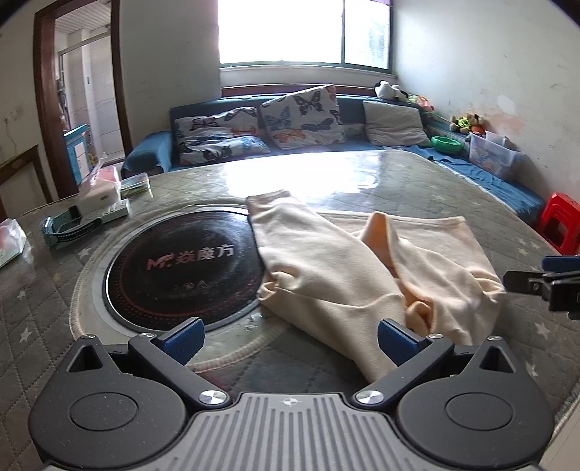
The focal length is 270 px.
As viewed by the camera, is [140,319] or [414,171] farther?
[414,171]

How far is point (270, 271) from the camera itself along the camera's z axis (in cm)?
26.6

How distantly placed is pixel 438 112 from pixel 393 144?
876 millimetres

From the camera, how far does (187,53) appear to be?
145.9 cm

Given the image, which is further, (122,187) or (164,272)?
(122,187)

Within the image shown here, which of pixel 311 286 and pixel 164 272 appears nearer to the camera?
pixel 311 286

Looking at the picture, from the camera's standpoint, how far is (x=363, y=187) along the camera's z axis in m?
0.466

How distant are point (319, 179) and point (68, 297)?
45.4 centimetres

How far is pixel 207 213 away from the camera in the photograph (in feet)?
1.304

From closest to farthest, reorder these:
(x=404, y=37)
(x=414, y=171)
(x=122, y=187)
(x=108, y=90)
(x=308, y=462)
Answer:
1. (x=308, y=462)
2. (x=122, y=187)
3. (x=414, y=171)
4. (x=404, y=37)
5. (x=108, y=90)

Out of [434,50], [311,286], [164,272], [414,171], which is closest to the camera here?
[311,286]

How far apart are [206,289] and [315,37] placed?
305.3 centimetres

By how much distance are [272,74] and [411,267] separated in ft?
8.802

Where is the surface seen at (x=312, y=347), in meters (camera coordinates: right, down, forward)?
(0.016, 0.074, 0.209)

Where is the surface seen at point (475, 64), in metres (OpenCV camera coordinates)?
(1.584, -1.653, 1.449)

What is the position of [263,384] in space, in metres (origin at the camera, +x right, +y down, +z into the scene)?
(-0.021, 0.095, 0.183)

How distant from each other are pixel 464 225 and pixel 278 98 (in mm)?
1815

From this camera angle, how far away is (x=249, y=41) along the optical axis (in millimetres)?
2050

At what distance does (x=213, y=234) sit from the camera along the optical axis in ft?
1.146

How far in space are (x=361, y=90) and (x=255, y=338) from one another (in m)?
2.778

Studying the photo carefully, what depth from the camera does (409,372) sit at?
0.236 feet

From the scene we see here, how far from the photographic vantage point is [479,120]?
1.625 m

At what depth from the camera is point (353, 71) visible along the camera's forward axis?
2374mm
